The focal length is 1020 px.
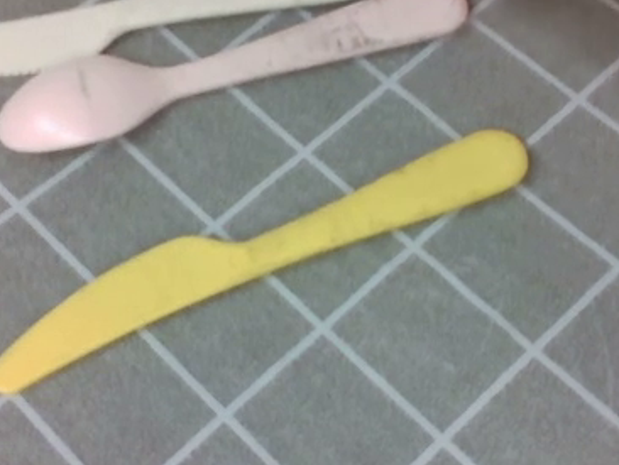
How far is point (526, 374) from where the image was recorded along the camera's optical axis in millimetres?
300

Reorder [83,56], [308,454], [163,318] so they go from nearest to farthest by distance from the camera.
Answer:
1. [308,454]
2. [163,318]
3. [83,56]

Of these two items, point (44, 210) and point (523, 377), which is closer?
point (523, 377)

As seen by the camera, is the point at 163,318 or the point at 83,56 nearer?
the point at 163,318

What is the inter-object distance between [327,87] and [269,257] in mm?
70

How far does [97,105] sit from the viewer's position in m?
0.337

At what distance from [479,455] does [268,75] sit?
0.482 ft

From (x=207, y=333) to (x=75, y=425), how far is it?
4.7 cm

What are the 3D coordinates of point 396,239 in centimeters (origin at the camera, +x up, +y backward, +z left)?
(-0.2, -32.2, -2.7)

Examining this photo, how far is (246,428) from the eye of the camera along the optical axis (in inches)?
11.55

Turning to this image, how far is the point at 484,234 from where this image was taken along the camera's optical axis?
323 mm

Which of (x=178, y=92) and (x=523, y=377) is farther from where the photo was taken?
(x=178, y=92)

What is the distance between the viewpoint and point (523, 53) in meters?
0.357

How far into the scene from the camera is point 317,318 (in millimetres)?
310

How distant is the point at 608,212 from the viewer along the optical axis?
32.7 cm

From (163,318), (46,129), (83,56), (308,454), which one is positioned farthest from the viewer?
(83,56)

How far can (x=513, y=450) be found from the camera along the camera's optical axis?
0.289m

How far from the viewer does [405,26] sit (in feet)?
1.174

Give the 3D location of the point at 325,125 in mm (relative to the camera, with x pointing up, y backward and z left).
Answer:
(35, -344, -5)

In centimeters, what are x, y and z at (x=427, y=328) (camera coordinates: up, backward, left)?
(-2.9, -30.8, -3.5)

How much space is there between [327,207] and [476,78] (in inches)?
2.88

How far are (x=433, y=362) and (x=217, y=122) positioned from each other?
11.0 centimetres

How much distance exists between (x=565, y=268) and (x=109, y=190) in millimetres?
147
